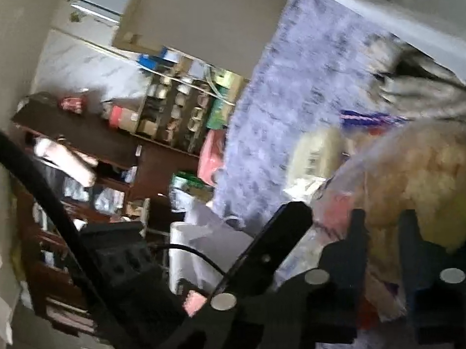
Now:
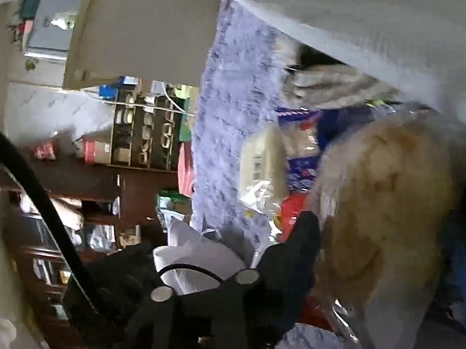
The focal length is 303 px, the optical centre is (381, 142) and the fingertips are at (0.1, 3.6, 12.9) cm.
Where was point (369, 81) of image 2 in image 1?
[457, 99]
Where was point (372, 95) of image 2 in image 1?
[457, 113]
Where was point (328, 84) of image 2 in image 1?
[417, 95]
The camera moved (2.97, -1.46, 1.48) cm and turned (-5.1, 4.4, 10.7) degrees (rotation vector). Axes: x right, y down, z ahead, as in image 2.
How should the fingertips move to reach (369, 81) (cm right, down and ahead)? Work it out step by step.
Match in image 1: (457, 99)
Lens distortion: small
Corrected for the turn = (457, 99) rotated by (5.1, -4.4, -10.7) degrees = (422, 61)
Shift in x = 422 − 369 = 53 px
Pixels from centre = 422 − 381 = 41 px
Depth = (focal length × move right − pixels from centre × move ahead) / shift = (303 × 2.97 − 41 × 1.48) / 53 = (899.91 − 60.68) / 53 = 839.23 / 53 = 15.8 cm
Right of the camera = (x − centre x) × depth / focal length = (369 − 381) × 15.8 / 303 = -0.6 cm
Down from the camera = (y − centre y) × depth / focal length = (81 − 142) × 15.8 / 303 = -3.2 cm
Offset = (right, down, depth) − fingertips = (-0.6, -3.2, 15.8) − (0.1, 3.6, 12.9) = (-0.7, -6.8, 2.9) cm
Between the fingers? no
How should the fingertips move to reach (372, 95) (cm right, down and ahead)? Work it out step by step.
Match in image 1: (457, 113)
Lens distortion: small
Corrected for the turn = (457, 113) rotated by (5.1, -4.4, -10.7) degrees = (425, 75)
Shift in x = 425 − 372 = 53 px
Pixels from centre = 425 − 381 = 44 px
Depth = (focal length × move right − pixels from centre × move ahead) / shift = (303 × 2.97 − 44 × 1.48) / 53 = (899.91 − 65.12) / 53 = 834.79 / 53 = 15.8 cm
Right of the camera = (x − centre x) × depth / focal length = (372 − 381) × 15.8 / 303 = -0.5 cm
Down from the camera = (y − centre y) × depth / focal length = (95 − 142) × 15.8 / 303 = -2.5 cm
Offset = (right, down, depth) − fingertips = (-0.5, -2.5, 15.8) − (0.1, 3.6, 12.9) = (-0.6, -6.1, 2.9) cm
Between the fingers? no
